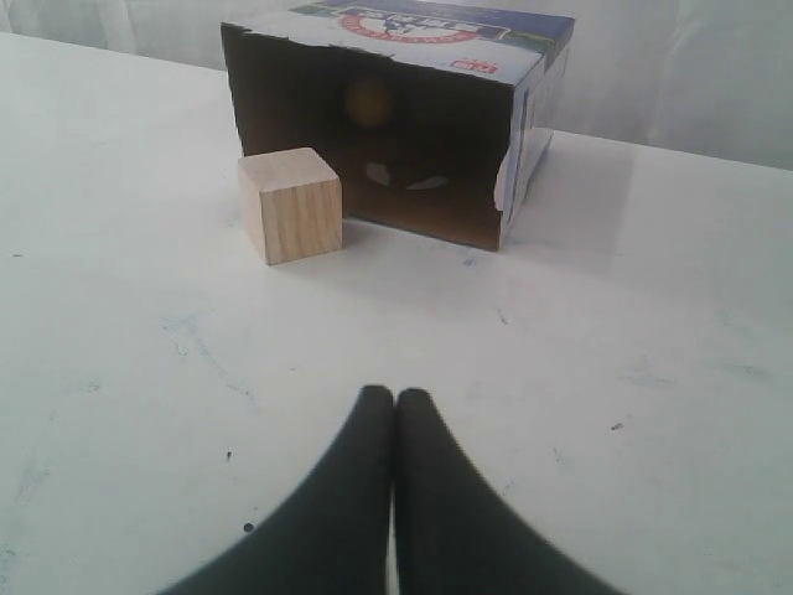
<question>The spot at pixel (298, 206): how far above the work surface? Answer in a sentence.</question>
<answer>Its height is 1.8 inches.</answer>
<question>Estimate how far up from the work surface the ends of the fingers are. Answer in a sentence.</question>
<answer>The drop is 6.3 inches.</answer>
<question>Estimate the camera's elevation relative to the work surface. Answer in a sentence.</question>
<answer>It's 10.0 inches up.</answer>
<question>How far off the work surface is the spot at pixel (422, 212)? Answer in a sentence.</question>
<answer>Its height is 0.8 inches.</answer>
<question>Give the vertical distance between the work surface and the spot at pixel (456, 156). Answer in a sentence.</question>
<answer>Its height is 2.9 inches.</answer>
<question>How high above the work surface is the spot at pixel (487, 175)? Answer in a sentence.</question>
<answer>Its height is 2.6 inches.</answer>
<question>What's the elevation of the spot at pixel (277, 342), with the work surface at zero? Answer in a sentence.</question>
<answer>Its height is 0.0 inches.</answer>
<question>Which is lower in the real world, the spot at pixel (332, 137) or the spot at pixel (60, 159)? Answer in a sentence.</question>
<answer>The spot at pixel (60, 159) is lower.</answer>
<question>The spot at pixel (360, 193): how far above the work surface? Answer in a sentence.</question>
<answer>Its height is 1.0 inches.</answer>
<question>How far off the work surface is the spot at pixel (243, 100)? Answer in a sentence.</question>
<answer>It's 3.3 inches up.</answer>
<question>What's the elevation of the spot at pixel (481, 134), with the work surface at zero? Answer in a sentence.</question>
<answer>Its height is 3.7 inches.</answer>
